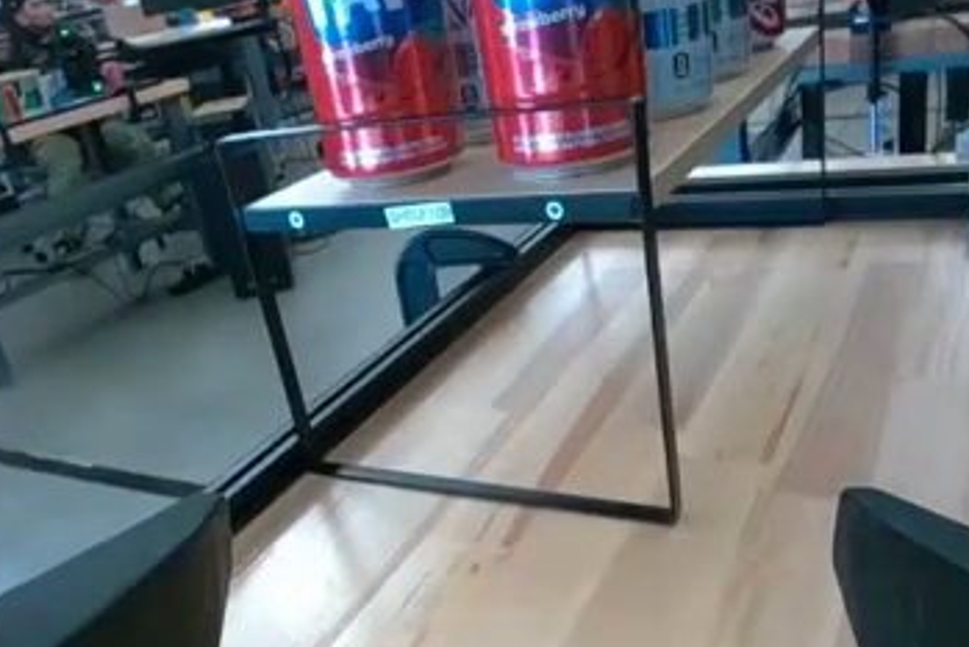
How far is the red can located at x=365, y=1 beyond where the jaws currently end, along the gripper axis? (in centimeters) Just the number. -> 30.6
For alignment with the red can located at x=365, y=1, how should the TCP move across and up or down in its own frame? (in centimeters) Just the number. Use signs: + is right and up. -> -4.8, 7.7
